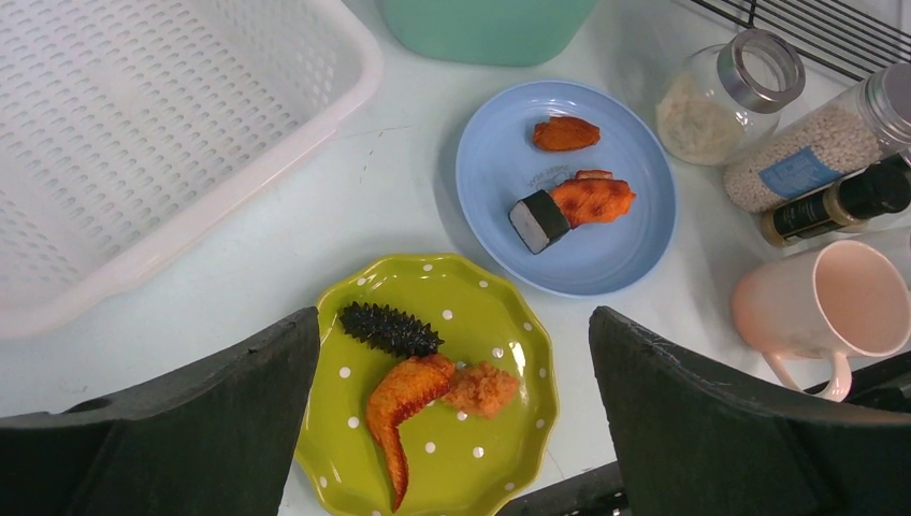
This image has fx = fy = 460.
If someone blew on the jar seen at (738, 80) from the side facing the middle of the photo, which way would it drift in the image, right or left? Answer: Right.
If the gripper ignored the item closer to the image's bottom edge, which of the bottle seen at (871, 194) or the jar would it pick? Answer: The jar.
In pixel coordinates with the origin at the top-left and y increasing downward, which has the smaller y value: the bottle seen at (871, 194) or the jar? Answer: The jar.
